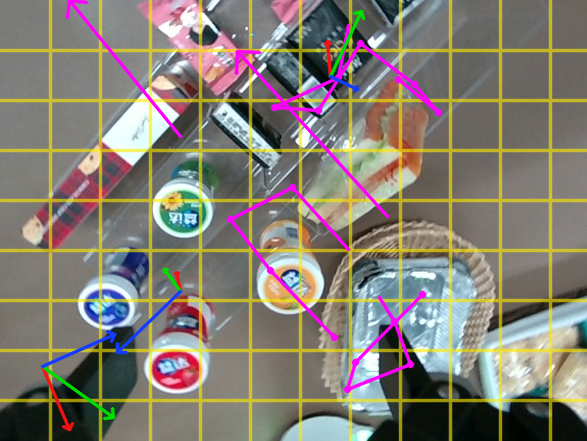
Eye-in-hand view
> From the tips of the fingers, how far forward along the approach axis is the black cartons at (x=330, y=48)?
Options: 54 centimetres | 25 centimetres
25 centimetres
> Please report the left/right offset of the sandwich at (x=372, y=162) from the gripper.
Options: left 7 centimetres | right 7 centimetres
right 7 centimetres
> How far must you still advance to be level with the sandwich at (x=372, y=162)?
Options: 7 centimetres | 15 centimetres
15 centimetres
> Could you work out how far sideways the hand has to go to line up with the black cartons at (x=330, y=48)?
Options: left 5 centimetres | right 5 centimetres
right 5 centimetres
